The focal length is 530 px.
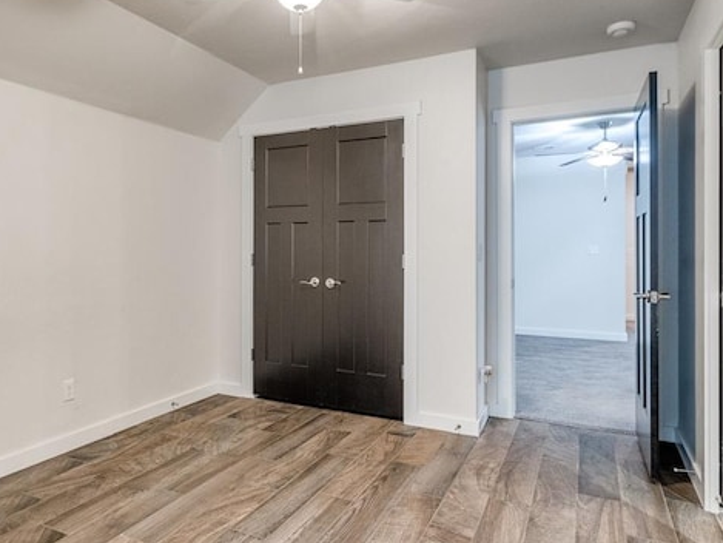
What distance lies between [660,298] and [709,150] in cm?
72

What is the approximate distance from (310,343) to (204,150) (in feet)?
5.58

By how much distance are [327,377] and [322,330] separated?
333 mm

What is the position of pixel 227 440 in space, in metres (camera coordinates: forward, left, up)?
(3.22, 0.82, -1.02)

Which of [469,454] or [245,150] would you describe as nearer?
[469,454]

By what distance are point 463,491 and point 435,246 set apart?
1500 mm

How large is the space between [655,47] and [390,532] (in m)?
3.21

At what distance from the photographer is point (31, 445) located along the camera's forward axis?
2.78m

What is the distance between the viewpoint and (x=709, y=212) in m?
2.53

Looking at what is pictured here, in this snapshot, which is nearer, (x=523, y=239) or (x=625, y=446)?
(x=625, y=446)

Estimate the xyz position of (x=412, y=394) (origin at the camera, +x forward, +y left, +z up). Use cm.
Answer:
(363, -33, -81)

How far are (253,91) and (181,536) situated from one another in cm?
304

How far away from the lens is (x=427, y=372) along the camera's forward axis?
11.8 ft

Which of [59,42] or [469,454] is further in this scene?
[469,454]

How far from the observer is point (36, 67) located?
2.60 meters

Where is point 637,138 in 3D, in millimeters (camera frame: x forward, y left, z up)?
(3215, -1587, 778)

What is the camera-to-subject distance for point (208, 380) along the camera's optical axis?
13.7ft

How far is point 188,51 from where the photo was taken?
3.21 m

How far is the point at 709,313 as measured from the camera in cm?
254

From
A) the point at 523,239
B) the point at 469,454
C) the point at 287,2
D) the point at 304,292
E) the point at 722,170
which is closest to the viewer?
the point at 287,2

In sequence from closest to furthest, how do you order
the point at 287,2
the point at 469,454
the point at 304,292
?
the point at 287,2 < the point at 469,454 < the point at 304,292

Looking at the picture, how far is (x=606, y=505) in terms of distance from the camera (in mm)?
2575

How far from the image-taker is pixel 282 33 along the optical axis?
10.0ft
